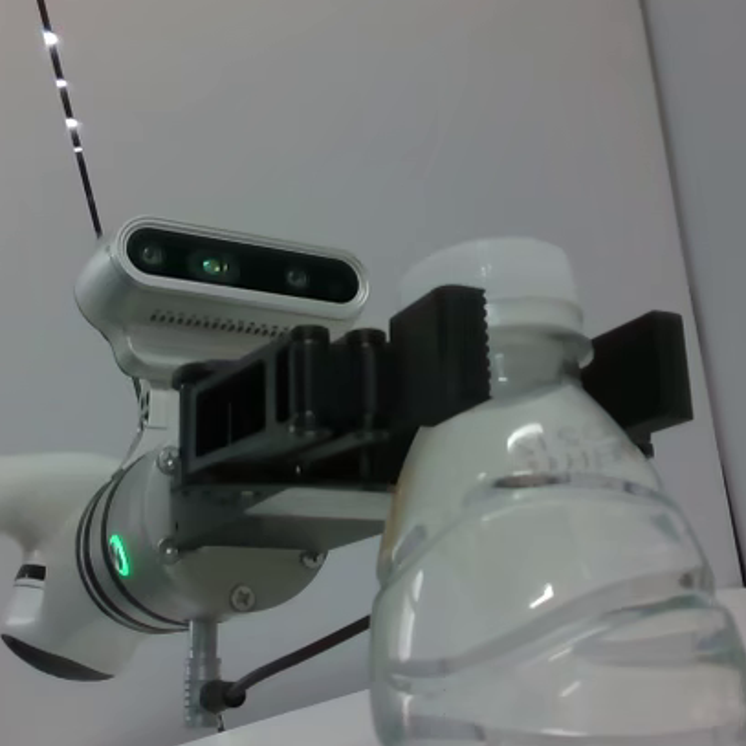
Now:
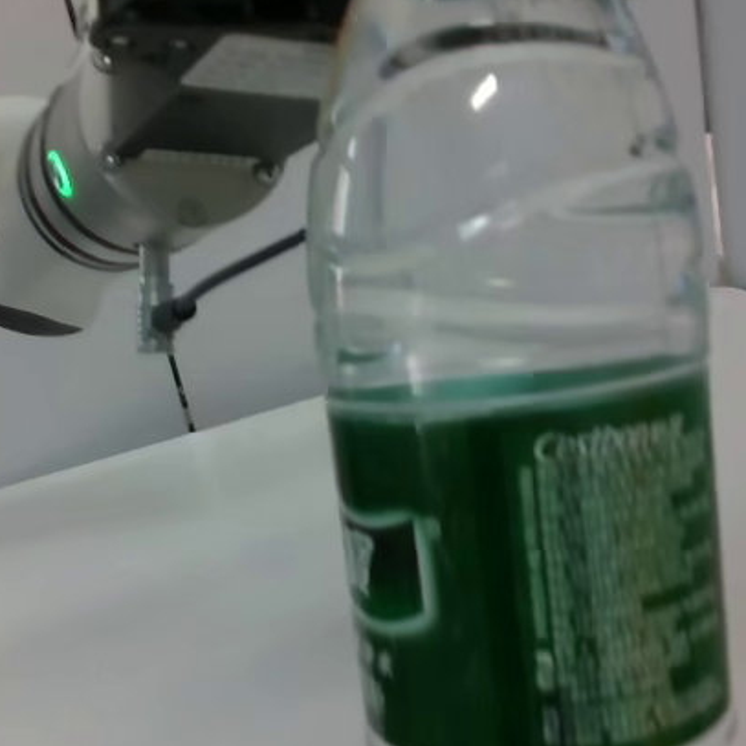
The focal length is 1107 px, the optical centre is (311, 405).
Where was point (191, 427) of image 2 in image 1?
[214, 727]
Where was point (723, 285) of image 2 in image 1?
[744, 585]
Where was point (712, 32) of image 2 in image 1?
[711, 347]
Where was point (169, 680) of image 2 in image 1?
out of view
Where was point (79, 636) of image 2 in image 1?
out of view
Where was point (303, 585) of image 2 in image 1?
out of view
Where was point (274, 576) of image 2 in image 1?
out of view
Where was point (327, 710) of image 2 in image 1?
out of view
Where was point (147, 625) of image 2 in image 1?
out of view
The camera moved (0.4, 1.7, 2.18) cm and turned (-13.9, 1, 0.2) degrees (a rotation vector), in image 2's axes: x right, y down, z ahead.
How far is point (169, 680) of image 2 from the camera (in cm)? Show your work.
In image 1: out of view, so can't triangulate
Depth by eye ≈ 46.8 cm
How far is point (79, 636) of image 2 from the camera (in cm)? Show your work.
In image 1: out of view, so can't triangulate
Depth by eye ≈ 52.0 cm
